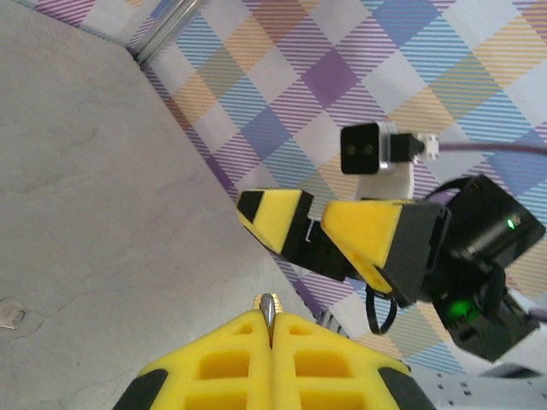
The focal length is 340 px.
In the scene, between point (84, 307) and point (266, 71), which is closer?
point (84, 307)

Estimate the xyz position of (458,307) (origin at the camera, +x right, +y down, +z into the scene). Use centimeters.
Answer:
(16.7, 8.9, 29.3)

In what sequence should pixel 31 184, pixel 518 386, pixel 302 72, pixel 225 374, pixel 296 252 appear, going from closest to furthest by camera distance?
pixel 225 374 → pixel 296 252 → pixel 31 184 → pixel 518 386 → pixel 302 72

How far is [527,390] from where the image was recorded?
37.2cm

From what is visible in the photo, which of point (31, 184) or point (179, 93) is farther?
point (179, 93)

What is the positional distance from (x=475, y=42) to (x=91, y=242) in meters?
0.692

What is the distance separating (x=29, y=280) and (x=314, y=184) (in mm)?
545

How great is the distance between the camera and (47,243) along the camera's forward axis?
0.317 meters

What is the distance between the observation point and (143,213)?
451 mm

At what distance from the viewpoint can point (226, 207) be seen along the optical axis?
0.657 metres

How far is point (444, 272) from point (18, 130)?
46.2 cm

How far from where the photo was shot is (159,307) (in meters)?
0.378

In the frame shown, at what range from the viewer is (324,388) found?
0.058m

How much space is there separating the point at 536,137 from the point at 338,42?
0.401 meters

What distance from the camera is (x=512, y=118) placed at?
0.592 metres

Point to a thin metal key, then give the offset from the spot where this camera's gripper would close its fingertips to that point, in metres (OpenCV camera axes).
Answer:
(268, 309), offset (-0.001, -0.008, -0.004)

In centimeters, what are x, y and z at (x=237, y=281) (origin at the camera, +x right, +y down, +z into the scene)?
(-5.0, 11.9, 53.3)

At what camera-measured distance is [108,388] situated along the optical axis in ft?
0.927
